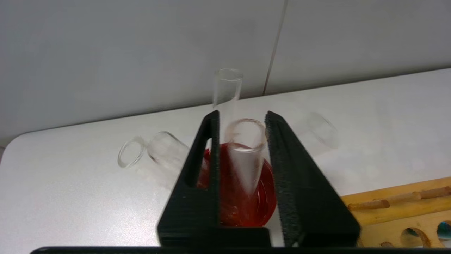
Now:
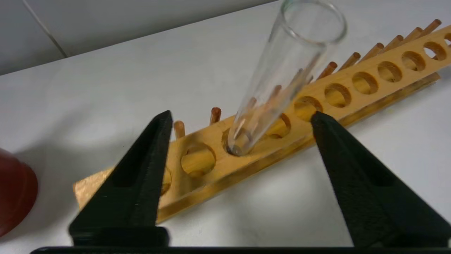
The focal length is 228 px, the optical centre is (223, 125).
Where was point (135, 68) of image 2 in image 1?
[325, 113]
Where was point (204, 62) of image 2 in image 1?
[386, 119]
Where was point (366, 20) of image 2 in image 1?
out of view
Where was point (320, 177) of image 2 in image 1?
out of view
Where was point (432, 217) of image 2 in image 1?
on the gripper
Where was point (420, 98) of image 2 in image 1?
out of view
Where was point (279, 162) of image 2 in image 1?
out of view
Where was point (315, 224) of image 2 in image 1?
out of view
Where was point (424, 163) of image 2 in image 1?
out of view
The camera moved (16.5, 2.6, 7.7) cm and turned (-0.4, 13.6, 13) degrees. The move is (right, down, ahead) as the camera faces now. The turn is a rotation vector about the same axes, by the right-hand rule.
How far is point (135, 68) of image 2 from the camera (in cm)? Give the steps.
Same point in image 1: (325, 113)
Lens distortion: small
Without the rotation = (325, 113) rotated by (0.4, -13.6, -13) degrees = (261, 97)
Parallax in x = 261 - 135 = 126 px
Pixels from centre = 261 - 223 = 38 px
Depth = (focal length * move right - pixels from centre * move ahead) / parallax = (228 * 16.5 - 38 * 7.7) / 126 = (3762 - 292.6) / 126 = 3469.4 / 126 = 27.5 cm
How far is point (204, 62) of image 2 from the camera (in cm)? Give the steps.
Same point in image 1: (386, 119)
Lens distortion: small
Without the rotation = (386, 119) rotated by (0.4, -13.6, -13) degrees = (311, 92)
Parallax in x = 311 - 204 = 107 px
Pixels from centre = 311 - 223 = 88 px
Depth = (focal length * move right - pixels from centre * move ahead) / parallax = (228 * 16.5 - 88 * 7.7) / 107 = (3762 - 677.6) / 107 = 3084.4 / 107 = 28.8 cm
